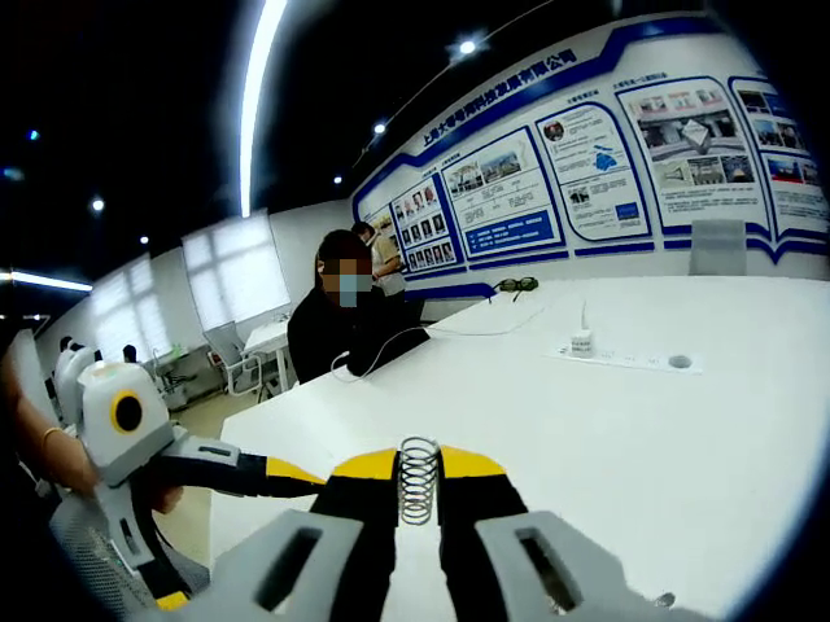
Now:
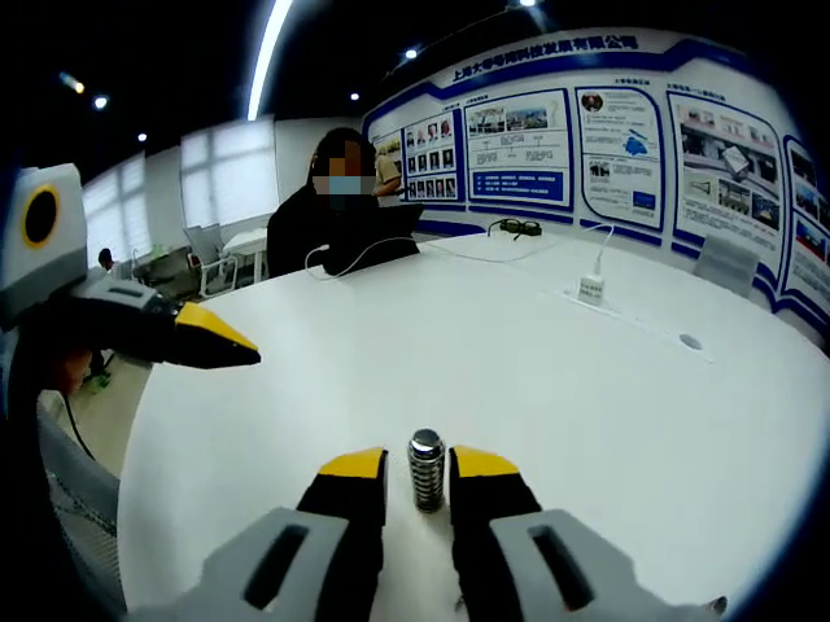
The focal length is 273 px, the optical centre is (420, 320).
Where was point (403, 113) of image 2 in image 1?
[387, 187]
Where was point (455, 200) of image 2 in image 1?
[455, 262]
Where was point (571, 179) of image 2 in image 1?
[556, 214]
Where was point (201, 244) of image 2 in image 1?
[221, 344]
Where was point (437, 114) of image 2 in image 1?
[418, 182]
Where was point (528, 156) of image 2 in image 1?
[511, 203]
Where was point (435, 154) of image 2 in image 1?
[425, 222]
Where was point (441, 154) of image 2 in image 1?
[431, 221]
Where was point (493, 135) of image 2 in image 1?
[474, 191]
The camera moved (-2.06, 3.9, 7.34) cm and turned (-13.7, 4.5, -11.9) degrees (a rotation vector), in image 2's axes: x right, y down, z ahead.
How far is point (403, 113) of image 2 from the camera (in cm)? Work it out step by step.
In image 1: (387, 187)
Lens distortion: too large to triangulate
Estimated depth ≈ 295.7 cm
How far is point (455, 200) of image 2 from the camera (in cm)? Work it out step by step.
In image 1: (455, 262)
Lens distortion: too large to triangulate
Estimated depth ≈ 286.9 cm
